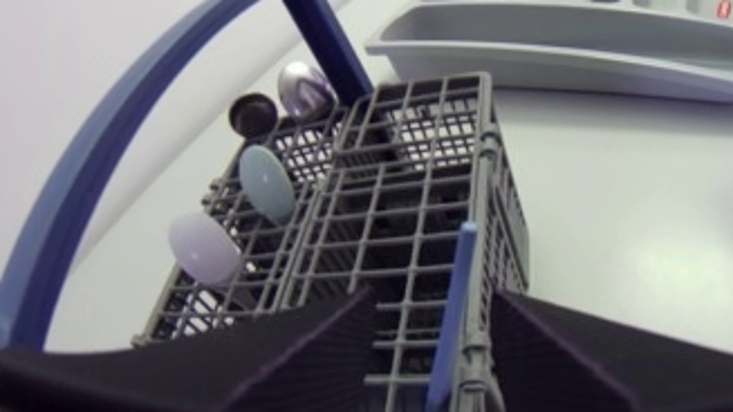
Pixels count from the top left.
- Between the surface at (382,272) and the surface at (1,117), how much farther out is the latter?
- 27cm
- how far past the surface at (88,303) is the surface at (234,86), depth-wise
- 21cm
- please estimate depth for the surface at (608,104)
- 37cm
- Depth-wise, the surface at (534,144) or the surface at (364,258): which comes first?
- the surface at (364,258)
